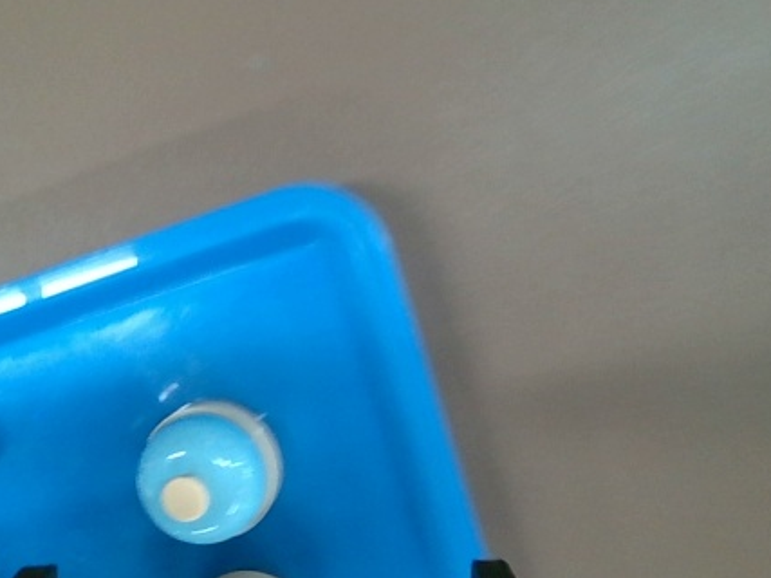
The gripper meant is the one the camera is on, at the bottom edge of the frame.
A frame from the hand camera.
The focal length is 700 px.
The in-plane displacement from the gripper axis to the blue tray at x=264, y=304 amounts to 0.01m left and 0.05m up.
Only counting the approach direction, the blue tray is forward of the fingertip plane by 0.16m.
